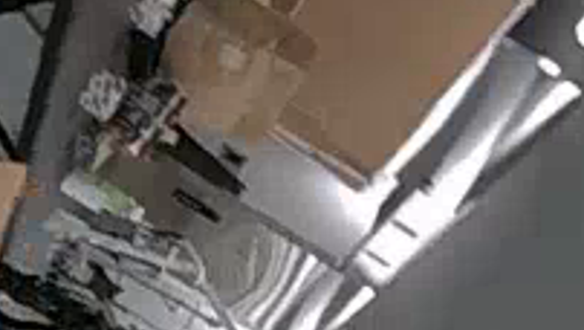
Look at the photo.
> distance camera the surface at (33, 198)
Approx. 4.0 feet.
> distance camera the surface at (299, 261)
Approx. 16.7 feet.
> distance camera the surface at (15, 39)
Approx. 8.9 feet.
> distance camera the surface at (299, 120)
Approx. 11.7 feet.
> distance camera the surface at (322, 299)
Approx. 17.5 feet.
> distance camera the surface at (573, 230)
Approx. 11.6 feet.
